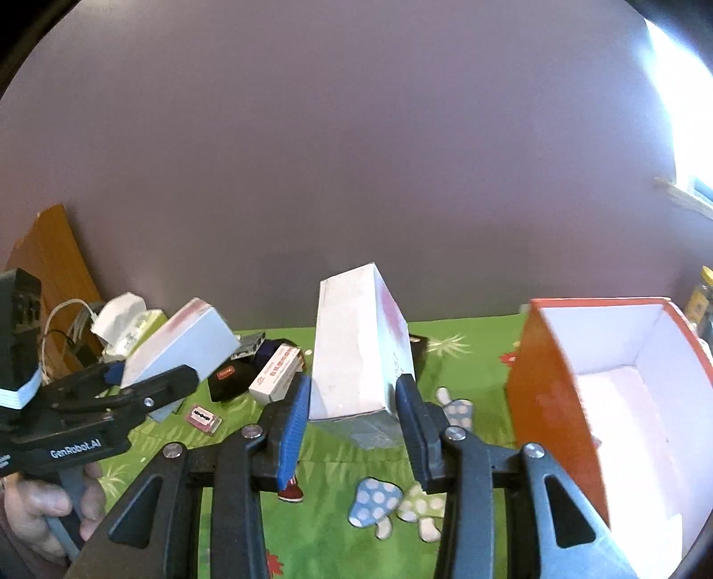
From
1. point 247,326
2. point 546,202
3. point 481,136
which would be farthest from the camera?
point 247,326

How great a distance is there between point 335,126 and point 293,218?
120mm

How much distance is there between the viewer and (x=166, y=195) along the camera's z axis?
11.70 inches

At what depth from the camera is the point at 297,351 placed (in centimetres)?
31.5

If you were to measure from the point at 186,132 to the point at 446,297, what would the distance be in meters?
0.409

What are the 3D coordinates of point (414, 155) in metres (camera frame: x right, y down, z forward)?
(0.069, -0.163, 0.264)

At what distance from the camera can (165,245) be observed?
34.1 cm

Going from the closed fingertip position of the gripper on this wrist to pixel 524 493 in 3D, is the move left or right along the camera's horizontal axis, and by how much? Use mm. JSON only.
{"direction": "right", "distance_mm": 44}

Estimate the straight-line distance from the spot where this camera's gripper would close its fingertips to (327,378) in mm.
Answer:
20

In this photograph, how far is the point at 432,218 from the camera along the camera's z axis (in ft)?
0.992

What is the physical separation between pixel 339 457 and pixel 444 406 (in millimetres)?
117

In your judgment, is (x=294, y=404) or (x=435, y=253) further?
(x=435, y=253)

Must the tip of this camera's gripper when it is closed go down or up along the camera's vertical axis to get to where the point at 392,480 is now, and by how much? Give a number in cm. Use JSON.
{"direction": "down", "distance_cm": 11.9}

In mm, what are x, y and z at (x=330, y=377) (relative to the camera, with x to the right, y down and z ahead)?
(-9, 31, 113)

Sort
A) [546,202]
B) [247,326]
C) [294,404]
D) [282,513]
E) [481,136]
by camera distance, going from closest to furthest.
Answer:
[294,404] < [282,513] < [481,136] < [546,202] < [247,326]

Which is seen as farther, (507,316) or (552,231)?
(507,316)

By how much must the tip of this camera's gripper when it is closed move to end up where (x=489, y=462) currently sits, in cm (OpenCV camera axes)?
(3.6, 0.5, -7.2)

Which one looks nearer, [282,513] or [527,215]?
[282,513]

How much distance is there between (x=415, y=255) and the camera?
330mm

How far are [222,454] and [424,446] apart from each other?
0.185 ft

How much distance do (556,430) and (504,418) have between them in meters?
0.099

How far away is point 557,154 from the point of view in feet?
0.766

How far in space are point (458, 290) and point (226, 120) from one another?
1.195 ft

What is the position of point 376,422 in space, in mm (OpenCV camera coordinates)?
(10, 48, 105)

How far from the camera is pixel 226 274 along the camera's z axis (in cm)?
36.6

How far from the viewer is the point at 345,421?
0.103 m

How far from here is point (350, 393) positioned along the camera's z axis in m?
0.105
